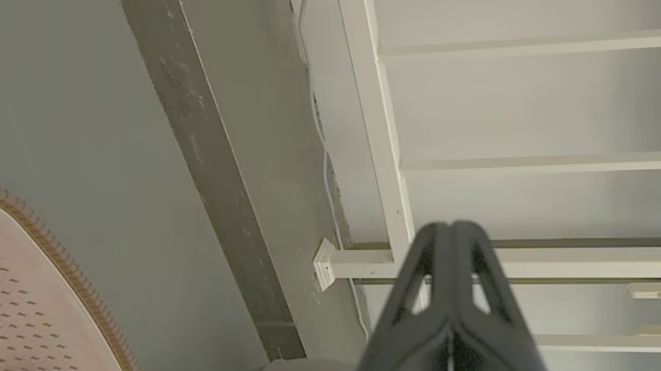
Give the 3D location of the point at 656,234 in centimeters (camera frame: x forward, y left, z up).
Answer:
(108.3, -66.2, -9.8)

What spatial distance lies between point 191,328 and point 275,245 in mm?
173

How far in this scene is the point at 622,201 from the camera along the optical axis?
1076 millimetres

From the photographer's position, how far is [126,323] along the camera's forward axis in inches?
28.15

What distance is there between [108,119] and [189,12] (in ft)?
0.53

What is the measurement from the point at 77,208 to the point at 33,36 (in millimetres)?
178

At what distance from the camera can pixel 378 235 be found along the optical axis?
49.05 inches

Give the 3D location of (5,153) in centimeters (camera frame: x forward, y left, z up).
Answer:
(58.5, 29.8, 2.9)

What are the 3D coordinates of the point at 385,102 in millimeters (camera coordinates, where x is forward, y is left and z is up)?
(863, -82, 124)

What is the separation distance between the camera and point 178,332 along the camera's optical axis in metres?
0.81

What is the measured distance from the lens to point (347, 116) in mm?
1150

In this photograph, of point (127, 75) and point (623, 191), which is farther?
point (623, 191)

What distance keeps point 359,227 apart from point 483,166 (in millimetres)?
425

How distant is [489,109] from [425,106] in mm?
127

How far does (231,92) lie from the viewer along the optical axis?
81.8 centimetres

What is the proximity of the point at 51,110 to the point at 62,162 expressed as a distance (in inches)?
2.11

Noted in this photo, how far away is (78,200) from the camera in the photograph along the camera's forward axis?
66.2cm

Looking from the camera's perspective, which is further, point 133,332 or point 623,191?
point 623,191

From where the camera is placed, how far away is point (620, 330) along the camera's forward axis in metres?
1.18

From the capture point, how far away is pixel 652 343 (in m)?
1.00
